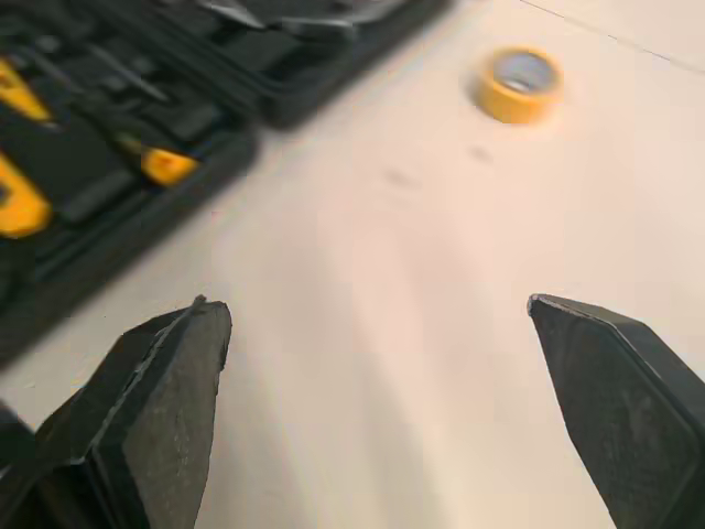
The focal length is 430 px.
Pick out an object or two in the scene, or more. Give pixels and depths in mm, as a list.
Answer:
- tape roll [519, 81]: 269 mm

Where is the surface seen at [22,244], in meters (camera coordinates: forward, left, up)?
(0.208, 0.161, 0.012)

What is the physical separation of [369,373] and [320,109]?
166mm

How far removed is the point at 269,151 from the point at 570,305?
20.9cm

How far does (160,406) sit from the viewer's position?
6.2cm

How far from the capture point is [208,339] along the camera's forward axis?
85 mm

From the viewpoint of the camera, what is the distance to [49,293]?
19.3 cm

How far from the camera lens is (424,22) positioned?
29.7 centimetres

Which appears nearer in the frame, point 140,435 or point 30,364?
point 140,435

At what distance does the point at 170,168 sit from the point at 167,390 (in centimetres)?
18.3

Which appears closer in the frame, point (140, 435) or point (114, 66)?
point (140, 435)

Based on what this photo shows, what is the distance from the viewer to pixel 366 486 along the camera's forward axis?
0.571 feet

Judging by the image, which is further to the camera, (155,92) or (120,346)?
(155,92)

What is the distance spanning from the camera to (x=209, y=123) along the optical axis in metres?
0.238

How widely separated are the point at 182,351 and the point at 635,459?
0.238 feet

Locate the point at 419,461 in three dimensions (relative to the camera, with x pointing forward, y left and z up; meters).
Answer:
(0.177, -0.027, -0.079)

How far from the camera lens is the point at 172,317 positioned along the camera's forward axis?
79 mm

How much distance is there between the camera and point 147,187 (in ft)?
0.722
